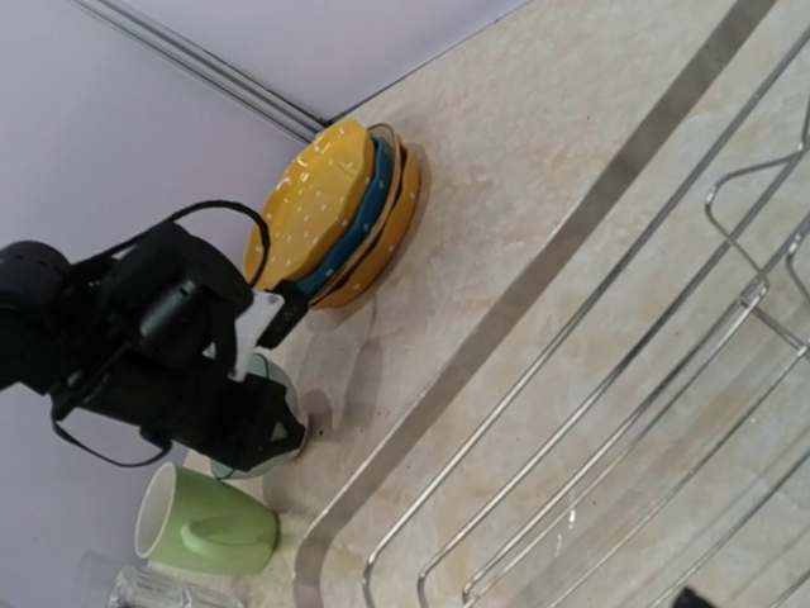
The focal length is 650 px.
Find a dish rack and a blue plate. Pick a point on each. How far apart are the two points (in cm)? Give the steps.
Dish rack: pixel (766, 310), depth ≈ 26.7 cm
Blue plate: pixel (372, 205), depth ≈ 55.7 cm
Offset across the image ≈ 20.8 cm
Depth offset = 55.7 - 26.7 = 29.0 cm
Distance = √(offset across the image² + depth offset²) = √(20.8² + 29.0²) = 35.7 cm
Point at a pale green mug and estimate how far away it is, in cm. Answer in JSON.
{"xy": [198, 525], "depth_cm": 47.3}
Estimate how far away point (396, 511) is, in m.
0.417
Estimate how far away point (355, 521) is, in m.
0.448
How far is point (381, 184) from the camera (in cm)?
56.3
